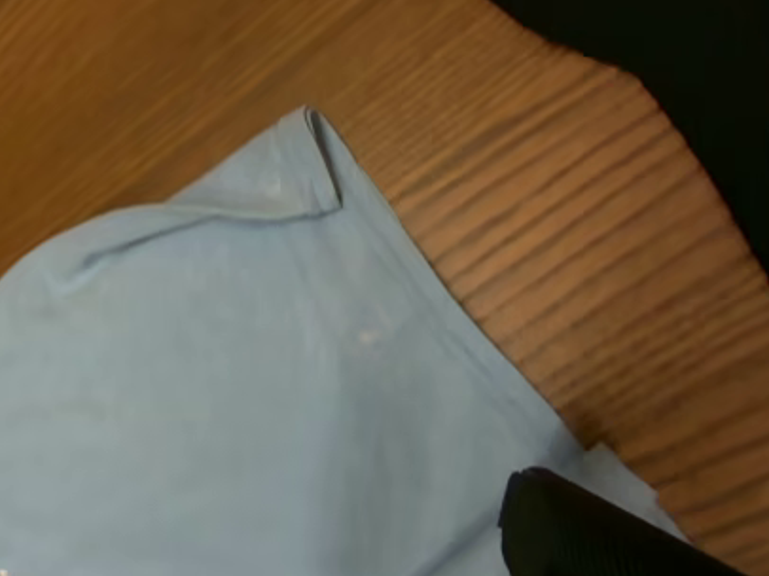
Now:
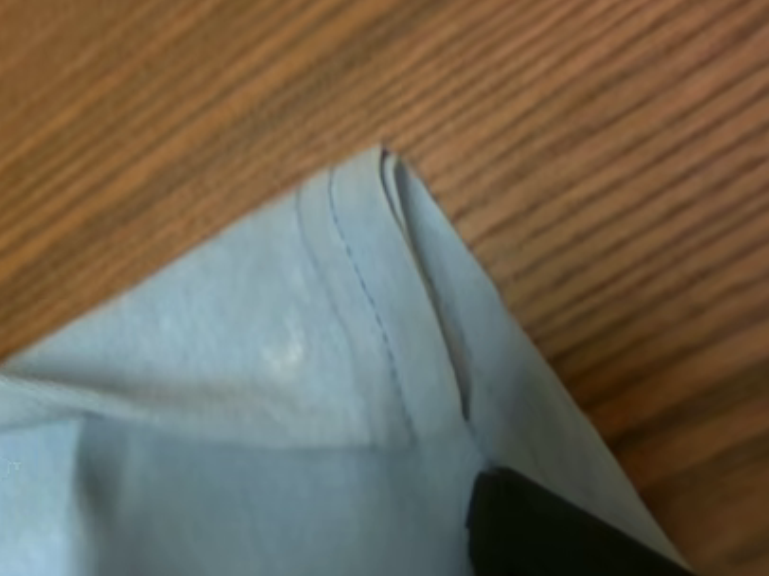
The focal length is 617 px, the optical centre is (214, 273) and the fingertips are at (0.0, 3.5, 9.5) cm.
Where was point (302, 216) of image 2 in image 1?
[276, 135]
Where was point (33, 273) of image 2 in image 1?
[150, 175]
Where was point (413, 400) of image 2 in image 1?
[321, 198]
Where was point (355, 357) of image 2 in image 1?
[299, 186]
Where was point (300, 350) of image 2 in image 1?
[279, 185]
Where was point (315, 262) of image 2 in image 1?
[283, 152]
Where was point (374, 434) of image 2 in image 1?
[307, 211]
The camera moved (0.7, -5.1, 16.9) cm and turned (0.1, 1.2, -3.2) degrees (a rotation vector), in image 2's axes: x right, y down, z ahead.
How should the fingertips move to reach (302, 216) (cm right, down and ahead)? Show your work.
Match in image 1: (276, 135)
Lens distortion: small
With the camera's turn undone = (276, 135) rotated by (-0.1, -1.2, 3.2) degrees = (271, 140)
Parallax in y = 140 - 216 = -76 px
Pixels from centre = 140 - 273 = -133 px
Depth = (focal length * move down - pixels from centre * move ahead) / parallax = (617 * (-5.1) - (-133) * 16.9) / (-76) = (-3146.7 - (-2247.7)) / (-76) = -899 / (-76) = 11.8 cm
Right of the camera = (x - centre x) * depth / focal length = (302 - 214) * 11.8 / 617 = 1.7 cm
Down from the camera = (y - centre y) * depth / focal length = (216 - 273) * 11.8 / 617 = -1.1 cm
Offset = (right, down, depth) - fingertips = (1.7, -1.1, 11.8) - (0.0, 3.5, 9.5) = (1.7, -4.6, 2.3) cm
Would the fingertips close on that exact spot? no
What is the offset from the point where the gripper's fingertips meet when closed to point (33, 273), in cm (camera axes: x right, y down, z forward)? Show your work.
Match in image 1: (150, 175)
Lens distortion: small
With the camera's turn undone = (150, 175) rotated by (-0.1, -1.2, 3.2) degrees = (142, 172)
Parallax in x = 142 - 33 = 109 px
Pixels from centre = 142 - 214 = -72 px
Depth = (focal length * move right - pixels from centre * move ahead) / parallax = (617 * 0.7 - (-72) * 16.9) / 109 = (431.9 - (-1216.8)) / 109 = 1648.7 / 109 = 15.1 cm
Right of the camera = (x - centre x) * depth / focal length = (33 - 214) * 15.1 / 617 = -4.4 cm
Down from the camera = (y - centre y) * depth / focal length = (273 - 273) * 15.1 / 617 = 0.0 cm
Offset = (right, down, depth) - fingertips = (-4.4, 0.0, 15.1) - (0.0, 3.5, 9.5) = (-4.4, -3.5, 5.6) cm
Would the fingertips close on that exact spot? no
